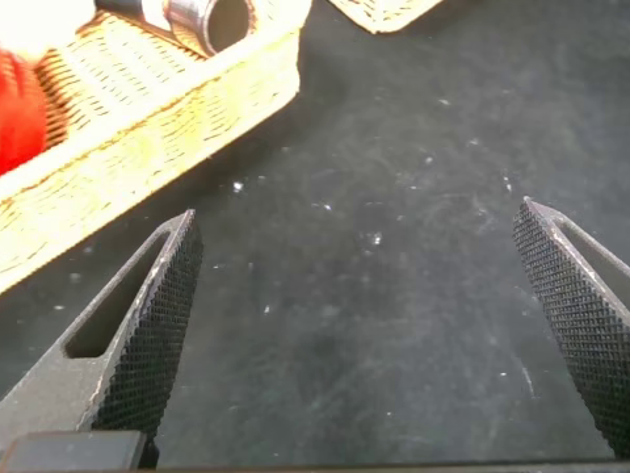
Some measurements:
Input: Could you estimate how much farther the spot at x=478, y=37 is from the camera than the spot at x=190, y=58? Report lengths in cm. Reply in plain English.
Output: Estimated 4.8 centimetres.
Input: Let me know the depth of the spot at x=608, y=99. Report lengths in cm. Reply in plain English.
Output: That's 32.1 centimetres.
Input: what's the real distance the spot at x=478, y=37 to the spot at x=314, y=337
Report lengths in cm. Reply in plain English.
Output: Roughly 27.2 centimetres.
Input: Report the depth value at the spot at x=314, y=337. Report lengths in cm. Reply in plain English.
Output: Its depth is about 22.8 centimetres.
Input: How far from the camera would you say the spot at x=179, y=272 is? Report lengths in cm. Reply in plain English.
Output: The depth is 10.7 centimetres.
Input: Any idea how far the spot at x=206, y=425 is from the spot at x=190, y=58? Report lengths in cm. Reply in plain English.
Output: Close to 22.8 centimetres.
